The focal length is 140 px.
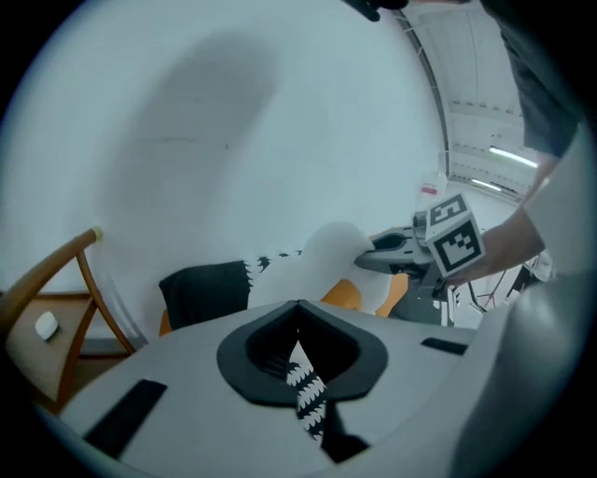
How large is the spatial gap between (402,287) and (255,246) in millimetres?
735

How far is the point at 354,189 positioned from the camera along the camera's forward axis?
21.56 inches

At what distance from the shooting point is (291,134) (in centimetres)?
33.3

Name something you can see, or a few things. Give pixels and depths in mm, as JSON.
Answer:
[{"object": "pale wall", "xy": [232, 122], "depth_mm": 249}]

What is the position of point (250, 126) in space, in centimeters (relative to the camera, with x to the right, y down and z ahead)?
(-10.9, -25.2, 27.3)

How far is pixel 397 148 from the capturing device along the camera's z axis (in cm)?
69.4

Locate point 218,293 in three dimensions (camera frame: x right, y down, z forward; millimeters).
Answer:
(-185, 141, 292)

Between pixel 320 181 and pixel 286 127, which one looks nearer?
pixel 286 127

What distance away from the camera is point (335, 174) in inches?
18.30

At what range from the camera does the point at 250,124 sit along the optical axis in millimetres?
271

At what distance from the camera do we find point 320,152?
1.315 feet

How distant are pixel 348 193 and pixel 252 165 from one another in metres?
0.39

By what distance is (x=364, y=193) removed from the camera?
604mm

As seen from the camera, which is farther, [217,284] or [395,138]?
[395,138]

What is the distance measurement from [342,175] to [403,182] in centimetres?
76.1

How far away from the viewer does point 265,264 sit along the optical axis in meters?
0.38

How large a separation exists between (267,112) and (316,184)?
249 millimetres

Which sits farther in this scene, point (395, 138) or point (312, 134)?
point (395, 138)
